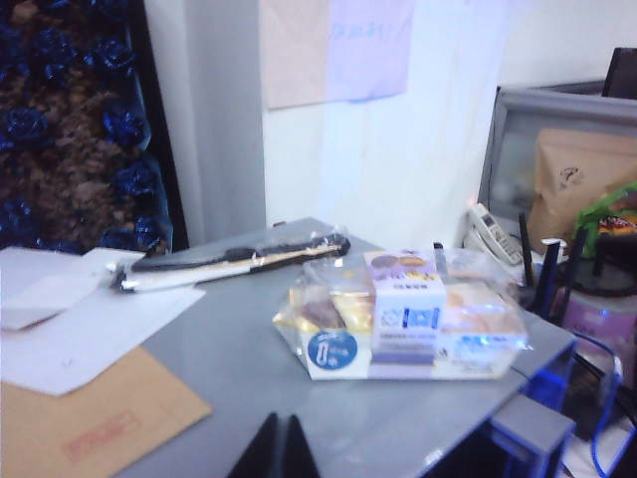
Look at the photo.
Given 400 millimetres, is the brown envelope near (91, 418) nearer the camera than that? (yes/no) Yes.
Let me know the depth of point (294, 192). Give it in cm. About 67 centimetres.
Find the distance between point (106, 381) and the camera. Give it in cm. About 27 centimetres.
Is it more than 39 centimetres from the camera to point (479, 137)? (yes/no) Yes.
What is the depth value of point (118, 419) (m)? About 0.25 metres.
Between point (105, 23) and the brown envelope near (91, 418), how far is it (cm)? About 47 centimetres.
